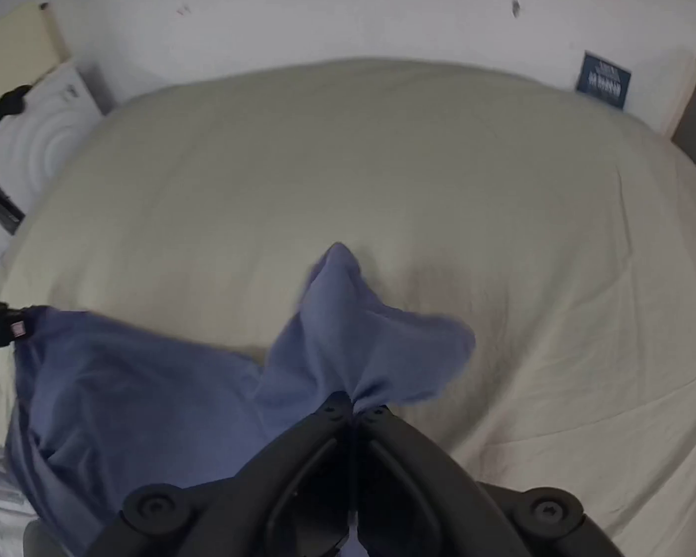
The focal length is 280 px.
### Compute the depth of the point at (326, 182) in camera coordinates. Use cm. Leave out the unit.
32

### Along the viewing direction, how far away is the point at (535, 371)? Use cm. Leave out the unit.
19

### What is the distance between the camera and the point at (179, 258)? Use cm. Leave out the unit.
29

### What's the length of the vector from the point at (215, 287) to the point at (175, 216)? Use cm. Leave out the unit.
15

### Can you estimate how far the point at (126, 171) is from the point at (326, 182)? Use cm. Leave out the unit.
45

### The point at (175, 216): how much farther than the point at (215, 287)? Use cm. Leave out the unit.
6

